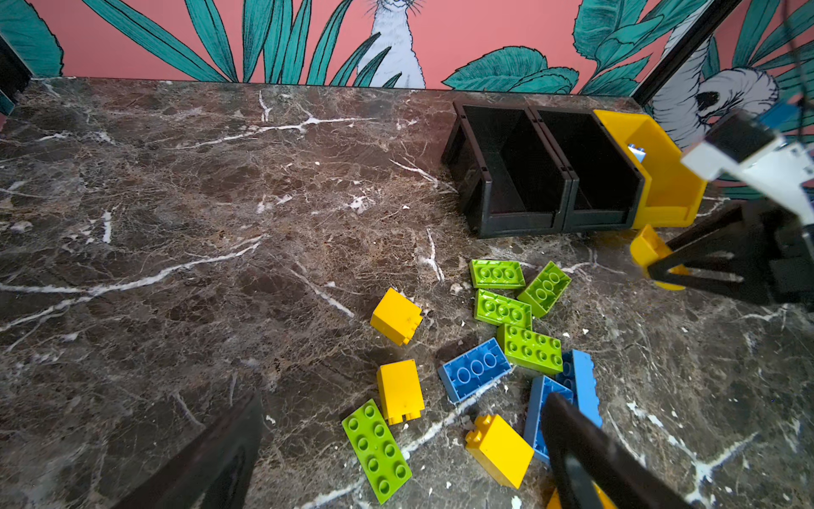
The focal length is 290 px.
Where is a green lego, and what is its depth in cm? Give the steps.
Pixel: (383, 462)
Edges: (359, 460), (395, 442)
Span in pixels = sqrt((395 - 359)^2 + (460 - 442)^2) = 40 px
Actual span ≈ 3.1 cm
Distance from the camera = focal length * actual span / span in pixels = 290 * 3.1 / 40 = 22.5 cm
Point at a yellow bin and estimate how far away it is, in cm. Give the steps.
Pixel: (674, 186)
Edges: (638, 113), (676, 226)
Span in pixels = sqrt((676 - 638)^2 + (226 - 113)^2) = 119 px
Actual span ≈ 18.7 cm
Distance from the camera = focal length * actual span / span in pixels = 290 * 18.7 / 119 = 45.6 cm
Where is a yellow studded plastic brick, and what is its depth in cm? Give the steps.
Pixel: (498, 448)
Edges: (484, 467), (517, 433)
Span in pixels = sqrt((517 - 484)^2 + (467 - 433)^2) = 47 px
Actual span ≈ 3.8 cm
Distance from the camera = focal length * actual span / span in pixels = 290 * 3.8 / 47 = 23.4 cm
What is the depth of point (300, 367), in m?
0.27
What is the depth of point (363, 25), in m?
0.47
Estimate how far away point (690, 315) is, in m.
0.38
